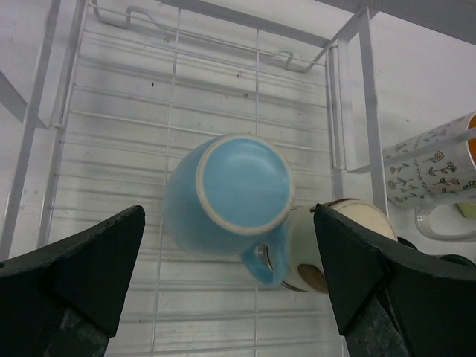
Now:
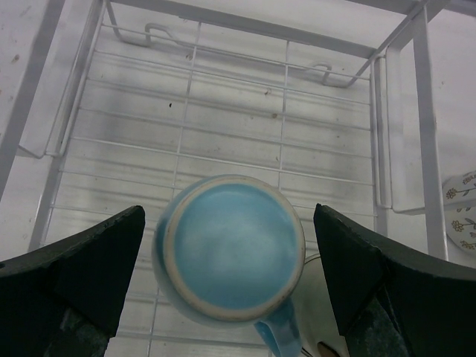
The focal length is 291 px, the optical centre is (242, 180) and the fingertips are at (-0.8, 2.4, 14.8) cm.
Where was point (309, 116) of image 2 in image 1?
[275, 96]
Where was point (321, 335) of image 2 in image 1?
[302, 258]
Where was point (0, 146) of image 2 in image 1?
[26, 115]
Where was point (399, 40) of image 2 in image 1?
[347, 33]
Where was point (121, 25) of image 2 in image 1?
[104, 6]
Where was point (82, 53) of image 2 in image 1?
[74, 32]
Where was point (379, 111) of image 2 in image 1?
[333, 91]
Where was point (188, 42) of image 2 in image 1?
[168, 26]
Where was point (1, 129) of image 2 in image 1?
[27, 98]
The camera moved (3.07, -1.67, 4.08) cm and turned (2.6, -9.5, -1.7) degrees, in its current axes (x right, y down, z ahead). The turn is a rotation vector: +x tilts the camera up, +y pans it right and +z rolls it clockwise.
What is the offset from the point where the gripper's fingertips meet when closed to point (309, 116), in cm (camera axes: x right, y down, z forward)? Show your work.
Same point in image 1: (275, 96)
Lens distortion: small
Without the rotation = (275, 96) rotated by (-2.6, 9.5, 1.7) degrees = (327, 109)
Shift in x = 327 − 309 = 18 px
Pixels from centre = 327 − 242 = 85 px
Depth = (focal length × move right − pixels from centre × move ahead) / shift = (291 × 3.07 − 85 × 4.08) / 18 = (893.37 − 346.8) / 18 = 546.57 / 18 = 30.4 cm
Right of the camera = (x − centre x) × depth / focal length = (309 − 242) × 30.4 / 291 = 7.0 cm
Down from the camera = (y − centre y) × depth / focal length = (116 − 180) × 30.4 / 291 = -6.7 cm
Offset = (right, down, depth) − fingertips = (7.0, -6.7, 30.4) − (-0.8, 2.4, 14.8) = (7.8, -9.1, 15.6) cm
Would the fingertips close on that exact spot? no
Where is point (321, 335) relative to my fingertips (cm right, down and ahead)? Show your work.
Same point in image 1: (302, 258)
Lens distortion: small
Without the rotation = (302, 258) rotated by (-2.6, 9.5, 1.7) degrees = (353, 279)
Shift in y = 279 − 335 = -56 px
Pixels from centre = 279 − 180 = 99 px
Depth = (focal length × move down − pixels from centre × move ahead) / shift = (291 × (-1.67) − 99 × 4.08) / (-56) = (-485.97 − 403.92) / (-56) = -889.89 / (-56) = 15.9 cm
Right of the camera = (x − centre x) × depth / focal length = (321 − 242) × 15.9 / 291 = 4.3 cm
Down from the camera = (y − centre y) × depth / focal length = (335 − 180) × 15.9 / 291 = 8.5 cm
Offset = (right, down, depth) − fingertips = (4.3, 8.5, 15.9) − (-0.8, 2.4, 14.8) = (5.1, 6.1, 1.1) cm
Would the fingertips close on that exact spot? no
